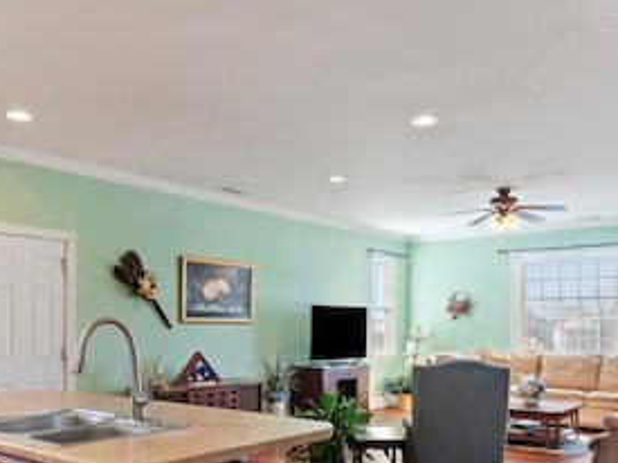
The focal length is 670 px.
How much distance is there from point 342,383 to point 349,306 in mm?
1070

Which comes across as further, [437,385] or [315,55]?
[437,385]

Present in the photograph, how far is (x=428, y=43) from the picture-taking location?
3222mm

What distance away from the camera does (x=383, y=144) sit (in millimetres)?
4988

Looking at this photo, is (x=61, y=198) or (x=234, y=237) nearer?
(x=61, y=198)

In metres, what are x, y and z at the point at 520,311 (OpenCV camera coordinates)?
(2.89, 1.12, 9.06)

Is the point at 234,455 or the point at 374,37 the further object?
the point at 374,37

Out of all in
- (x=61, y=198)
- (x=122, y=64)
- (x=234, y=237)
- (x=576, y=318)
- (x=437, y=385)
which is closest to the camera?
(x=122, y=64)

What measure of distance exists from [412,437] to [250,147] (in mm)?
2399

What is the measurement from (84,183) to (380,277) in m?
5.04

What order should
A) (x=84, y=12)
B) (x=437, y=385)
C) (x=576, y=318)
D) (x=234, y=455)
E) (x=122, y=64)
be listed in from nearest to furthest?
1. (x=234, y=455)
2. (x=84, y=12)
3. (x=122, y=64)
4. (x=437, y=385)
5. (x=576, y=318)

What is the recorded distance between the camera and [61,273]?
17.7ft

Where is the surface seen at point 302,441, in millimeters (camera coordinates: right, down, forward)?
(-22, 711, 2174)

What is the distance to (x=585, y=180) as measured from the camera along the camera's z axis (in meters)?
6.12

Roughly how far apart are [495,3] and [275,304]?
16.9 ft

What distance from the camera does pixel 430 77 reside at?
3.64 meters

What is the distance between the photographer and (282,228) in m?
7.73

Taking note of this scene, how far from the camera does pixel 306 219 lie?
8055 mm

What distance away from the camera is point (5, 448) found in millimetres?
2019

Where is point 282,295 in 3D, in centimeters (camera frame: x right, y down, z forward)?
(-31, 77, 764)

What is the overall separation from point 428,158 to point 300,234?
9.48 ft

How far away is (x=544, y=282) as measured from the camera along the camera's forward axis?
8.96 meters

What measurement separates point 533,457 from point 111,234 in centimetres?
430
